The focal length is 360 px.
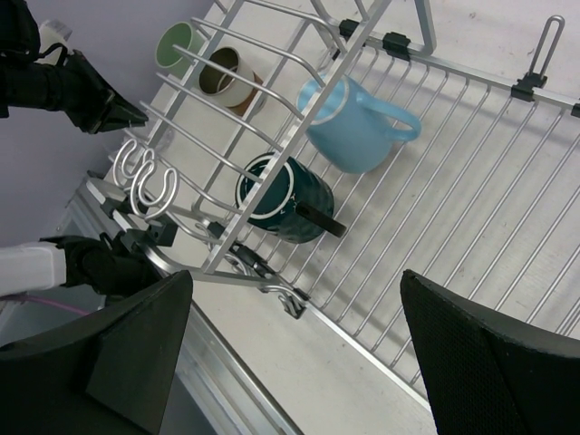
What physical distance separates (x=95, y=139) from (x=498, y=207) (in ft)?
2.383

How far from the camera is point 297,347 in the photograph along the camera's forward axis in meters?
0.459

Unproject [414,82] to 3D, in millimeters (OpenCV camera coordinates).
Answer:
(151, -181, 457)

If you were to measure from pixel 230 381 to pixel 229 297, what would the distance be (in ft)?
0.379

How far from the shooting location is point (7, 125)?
1.972ft

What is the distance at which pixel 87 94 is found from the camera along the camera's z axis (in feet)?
1.601

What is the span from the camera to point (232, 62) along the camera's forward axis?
20.59 inches

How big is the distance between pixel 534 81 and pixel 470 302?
1.093 feet

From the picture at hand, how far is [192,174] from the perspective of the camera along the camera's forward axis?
0.611m

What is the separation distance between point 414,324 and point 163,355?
0.283 ft

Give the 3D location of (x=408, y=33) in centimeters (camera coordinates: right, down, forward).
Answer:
(14.9, -25.5, 47.5)

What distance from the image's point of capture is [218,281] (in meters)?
0.302

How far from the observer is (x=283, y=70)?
1.856 feet

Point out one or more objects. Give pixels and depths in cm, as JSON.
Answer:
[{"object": "dark teal cup", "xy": [285, 199], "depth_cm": 35.4}, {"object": "light-blue mug", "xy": [358, 127], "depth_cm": 34.6}]

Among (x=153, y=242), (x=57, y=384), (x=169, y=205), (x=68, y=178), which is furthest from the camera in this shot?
(x=68, y=178)

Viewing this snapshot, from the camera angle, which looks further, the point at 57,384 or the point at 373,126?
the point at 373,126

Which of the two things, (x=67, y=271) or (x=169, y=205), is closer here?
(x=169, y=205)

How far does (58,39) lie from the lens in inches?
18.85
